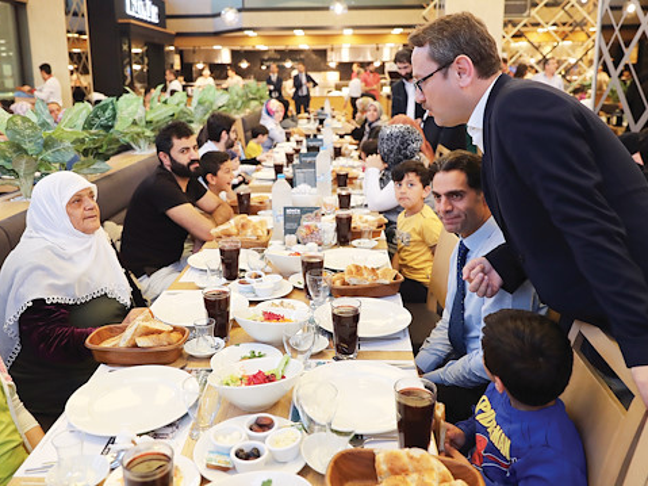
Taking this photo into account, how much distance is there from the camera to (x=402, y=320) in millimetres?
1955

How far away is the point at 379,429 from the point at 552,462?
41 centimetres

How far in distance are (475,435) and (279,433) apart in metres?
0.76

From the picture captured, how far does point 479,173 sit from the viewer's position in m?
2.27

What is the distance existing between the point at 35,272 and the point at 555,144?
1.81m

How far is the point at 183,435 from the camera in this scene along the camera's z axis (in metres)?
1.36

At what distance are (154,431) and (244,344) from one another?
42cm

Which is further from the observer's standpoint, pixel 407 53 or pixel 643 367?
pixel 407 53

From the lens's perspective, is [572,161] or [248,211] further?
[248,211]

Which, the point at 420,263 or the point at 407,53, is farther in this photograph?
the point at 407,53

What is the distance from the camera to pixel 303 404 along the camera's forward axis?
1.31 m

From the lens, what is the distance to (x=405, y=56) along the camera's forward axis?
5.19 m

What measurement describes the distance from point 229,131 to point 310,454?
170 inches

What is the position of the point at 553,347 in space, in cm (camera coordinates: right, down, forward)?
(55, 25, 147)

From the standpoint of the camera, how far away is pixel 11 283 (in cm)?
221

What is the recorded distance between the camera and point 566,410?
5.04 feet

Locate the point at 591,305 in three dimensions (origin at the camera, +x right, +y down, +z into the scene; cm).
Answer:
(64, 15, 147)

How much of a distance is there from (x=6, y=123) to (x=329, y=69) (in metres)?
18.8

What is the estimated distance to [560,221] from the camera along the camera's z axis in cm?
134

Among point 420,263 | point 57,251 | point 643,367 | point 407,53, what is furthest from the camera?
point 407,53

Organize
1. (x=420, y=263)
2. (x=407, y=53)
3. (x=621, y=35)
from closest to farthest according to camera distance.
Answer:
1. (x=420, y=263)
2. (x=407, y=53)
3. (x=621, y=35)

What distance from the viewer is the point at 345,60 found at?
21.0 metres

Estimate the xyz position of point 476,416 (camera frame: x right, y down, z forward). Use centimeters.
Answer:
(42, 48, 170)
